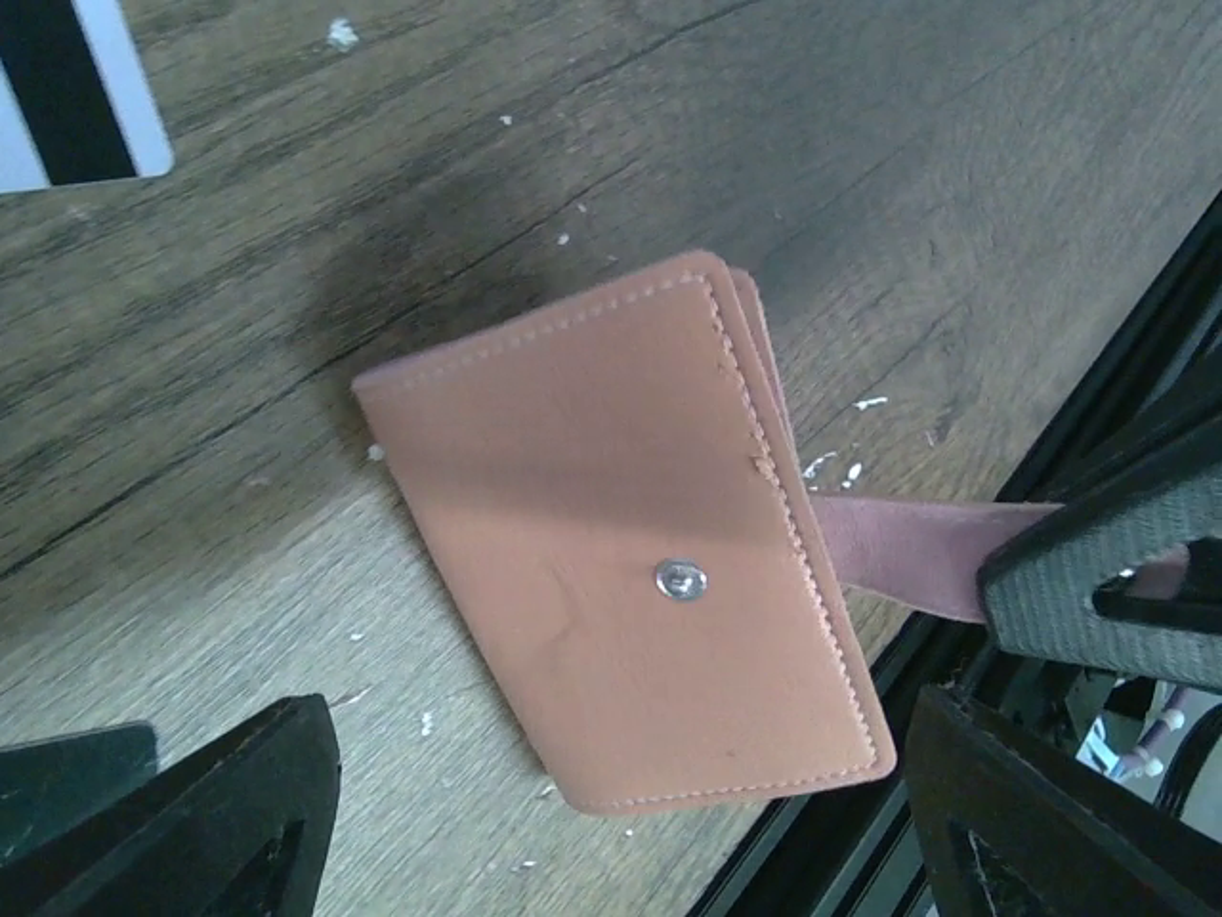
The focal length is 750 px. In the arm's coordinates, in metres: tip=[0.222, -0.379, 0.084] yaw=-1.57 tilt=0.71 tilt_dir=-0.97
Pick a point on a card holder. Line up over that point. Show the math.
Card holder: pixel (611, 554)
Where the gripper would land: (416, 616)
Offset right in the image ≈ 0.022 m
Offset up in the image ≈ 0.016 m
Image right, in the arm's axes = (cos(yaw), sin(yaw)) = (cos(-1.57), sin(-1.57)) = (0.001, -1.000)
Image up, in the arm's axes = (-sin(yaw), cos(yaw)) = (1.000, 0.001)
Move = offset right × image right + offset up × image up = 0.022 × (0.001, -1.000) + 0.016 × (1.000, 0.001) = (0.016, -0.022) m
Target = tip + move = (0.222, -0.379) + (0.016, -0.022) = (0.238, -0.401) m
Distance to move = √(0.016² + (-0.022)²) = 0.027 m
Lined up to begin with (within 0.02 m)? 0.027 ≥ 0.02, so no
